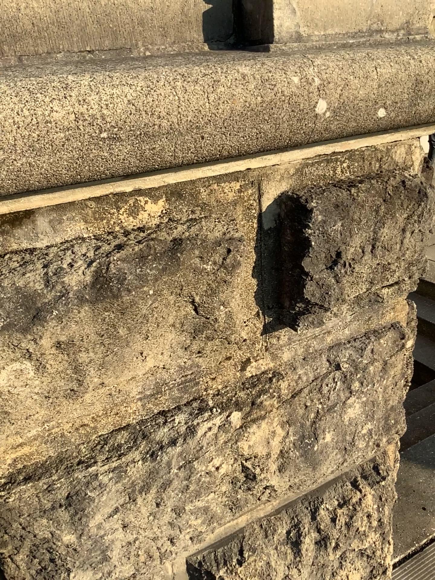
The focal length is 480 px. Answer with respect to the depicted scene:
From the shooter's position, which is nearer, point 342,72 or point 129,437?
point 342,72

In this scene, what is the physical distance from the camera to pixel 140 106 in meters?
0.67

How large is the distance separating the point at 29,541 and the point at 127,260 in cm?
60

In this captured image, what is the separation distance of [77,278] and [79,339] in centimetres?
10

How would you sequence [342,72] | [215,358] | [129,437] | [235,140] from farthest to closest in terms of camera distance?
1. [215,358]
2. [129,437]
3. [342,72]
4. [235,140]

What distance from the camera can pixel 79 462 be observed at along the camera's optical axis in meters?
0.93

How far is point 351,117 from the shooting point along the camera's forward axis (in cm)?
85

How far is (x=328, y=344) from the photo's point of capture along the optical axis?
48.1 inches

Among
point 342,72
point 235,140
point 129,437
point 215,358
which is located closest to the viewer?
point 235,140

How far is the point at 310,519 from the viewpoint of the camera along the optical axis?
1.36 meters

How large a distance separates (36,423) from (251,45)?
82 centimetres

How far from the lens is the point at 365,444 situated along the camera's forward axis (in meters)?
1.32

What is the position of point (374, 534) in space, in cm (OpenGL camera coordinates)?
(47, -75, -143)

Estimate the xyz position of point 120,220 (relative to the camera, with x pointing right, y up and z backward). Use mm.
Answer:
(-171, 113, -854)

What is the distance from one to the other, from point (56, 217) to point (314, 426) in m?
0.80

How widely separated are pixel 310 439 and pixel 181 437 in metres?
0.36

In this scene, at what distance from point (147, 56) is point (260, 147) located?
0.25 metres

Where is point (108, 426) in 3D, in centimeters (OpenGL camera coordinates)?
(-22, -29, -100)

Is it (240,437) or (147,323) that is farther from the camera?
(240,437)

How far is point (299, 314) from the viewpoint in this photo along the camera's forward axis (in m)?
1.07

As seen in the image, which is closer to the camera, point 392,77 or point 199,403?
point 392,77

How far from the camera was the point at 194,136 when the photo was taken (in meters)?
0.73

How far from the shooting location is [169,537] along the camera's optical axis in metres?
1.07
